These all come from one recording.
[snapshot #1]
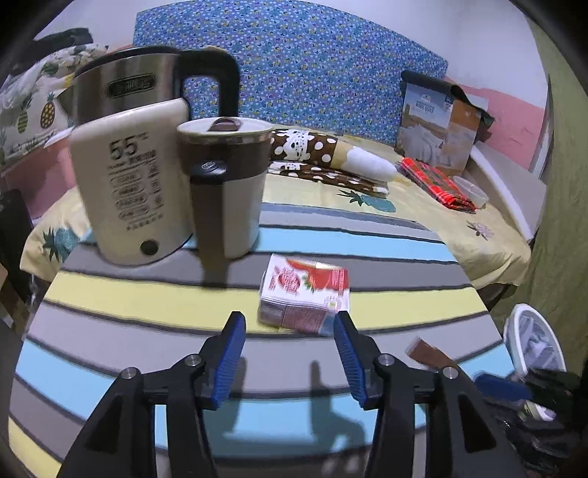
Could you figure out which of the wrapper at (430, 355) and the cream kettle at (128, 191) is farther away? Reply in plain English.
The wrapper is farther.
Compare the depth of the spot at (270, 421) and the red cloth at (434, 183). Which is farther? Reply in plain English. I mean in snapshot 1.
The red cloth at (434, 183), it's more distant.
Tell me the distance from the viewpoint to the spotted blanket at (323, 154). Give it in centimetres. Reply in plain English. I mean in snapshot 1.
Depth: 55.7 centimetres.
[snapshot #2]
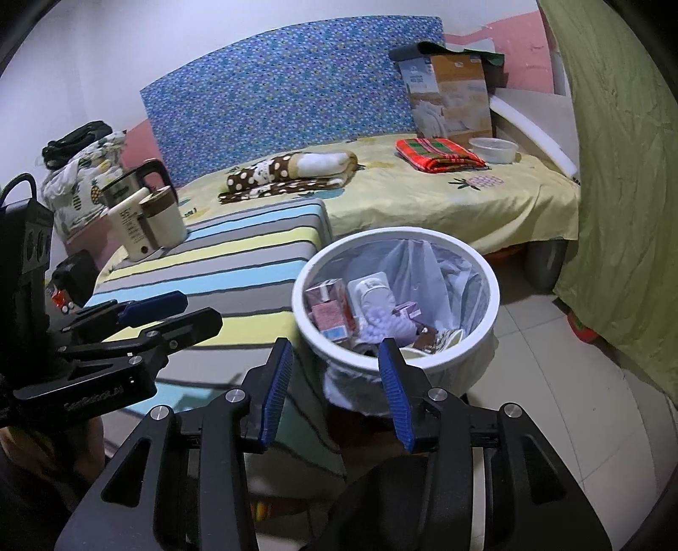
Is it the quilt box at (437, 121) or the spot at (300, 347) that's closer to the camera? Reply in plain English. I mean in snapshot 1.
The spot at (300, 347) is in front.
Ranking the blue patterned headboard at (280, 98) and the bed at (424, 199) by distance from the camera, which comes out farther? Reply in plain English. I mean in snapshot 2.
The blue patterned headboard is the farther one.
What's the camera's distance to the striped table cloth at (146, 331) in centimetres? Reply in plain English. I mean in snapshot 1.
That's 15.5 centimetres.
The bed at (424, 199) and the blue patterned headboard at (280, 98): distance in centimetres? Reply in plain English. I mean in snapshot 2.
Estimated: 115.0 centimetres.
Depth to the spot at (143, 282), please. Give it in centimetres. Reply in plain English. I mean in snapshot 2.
It's about 43.5 centimetres away.
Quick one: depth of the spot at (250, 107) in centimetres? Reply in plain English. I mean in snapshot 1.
About 98.4 centimetres.
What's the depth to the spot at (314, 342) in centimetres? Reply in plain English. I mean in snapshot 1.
Close to 17.8 centimetres.
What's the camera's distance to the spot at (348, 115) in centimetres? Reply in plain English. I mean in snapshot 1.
Depth: 107.8 centimetres.
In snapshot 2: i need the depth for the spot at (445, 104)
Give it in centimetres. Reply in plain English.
89.2 centimetres.
